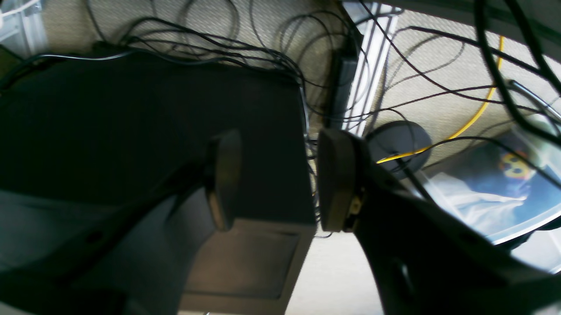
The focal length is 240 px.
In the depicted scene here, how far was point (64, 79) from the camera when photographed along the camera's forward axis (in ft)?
1.269

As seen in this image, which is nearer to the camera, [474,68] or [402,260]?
[402,260]

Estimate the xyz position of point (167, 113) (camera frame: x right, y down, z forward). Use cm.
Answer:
(-17.2, -6.9, 34.8)

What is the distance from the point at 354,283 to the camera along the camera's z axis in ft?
3.787

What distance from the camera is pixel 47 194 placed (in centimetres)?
21.3

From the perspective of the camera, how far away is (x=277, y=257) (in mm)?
255

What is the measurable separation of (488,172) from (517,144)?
0.121 meters

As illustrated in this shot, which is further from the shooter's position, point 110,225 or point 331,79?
point 331,79

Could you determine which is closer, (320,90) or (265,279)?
(265,279)

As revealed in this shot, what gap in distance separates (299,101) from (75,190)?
0.350 metres

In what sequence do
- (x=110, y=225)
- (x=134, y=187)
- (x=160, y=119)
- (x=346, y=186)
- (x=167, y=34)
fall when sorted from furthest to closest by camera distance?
(x=167, y=34)
(x=160, y=119)
(x=134, y=187)
(x=346, y=186)
(x=110, y=225)

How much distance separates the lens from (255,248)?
246mm

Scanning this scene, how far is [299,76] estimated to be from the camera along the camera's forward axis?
0.597 metres

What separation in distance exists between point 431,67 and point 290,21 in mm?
376

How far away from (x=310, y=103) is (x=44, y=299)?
63.2 centimetres

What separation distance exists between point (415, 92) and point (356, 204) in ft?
2.195

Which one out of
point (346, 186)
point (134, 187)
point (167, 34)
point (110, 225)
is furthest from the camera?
point (167, 34)

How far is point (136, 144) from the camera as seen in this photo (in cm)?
28.3

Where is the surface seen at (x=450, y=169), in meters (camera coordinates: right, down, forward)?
(0.547, 0.030, 0.783)

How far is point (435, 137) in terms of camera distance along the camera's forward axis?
724 mm

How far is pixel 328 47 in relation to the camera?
0.561m

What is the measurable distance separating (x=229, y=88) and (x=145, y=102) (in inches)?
5.80

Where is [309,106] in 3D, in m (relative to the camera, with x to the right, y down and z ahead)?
(0.064, -0.143, 0.641)
